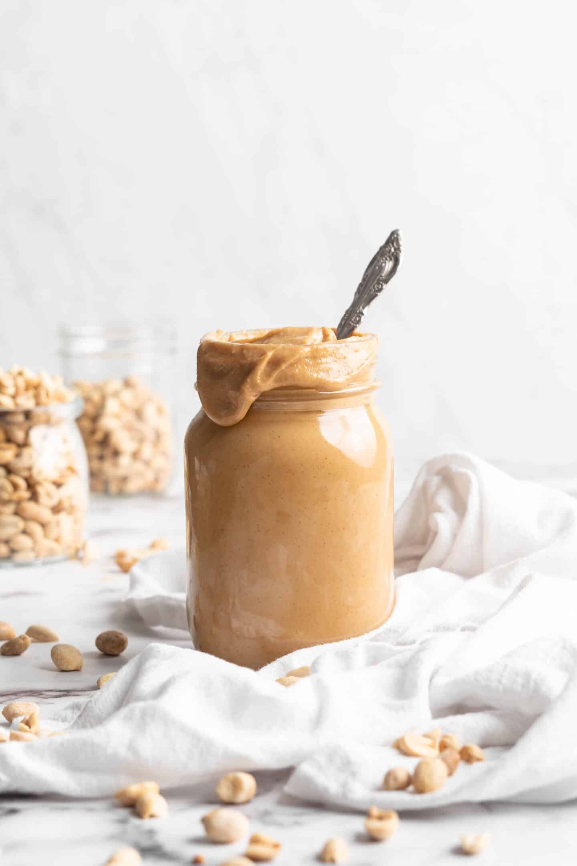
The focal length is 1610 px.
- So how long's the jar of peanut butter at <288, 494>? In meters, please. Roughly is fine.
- 0.14 m
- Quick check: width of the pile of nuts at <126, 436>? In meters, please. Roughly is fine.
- 0.08 m
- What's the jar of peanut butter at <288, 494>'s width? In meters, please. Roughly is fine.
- 0.08 m
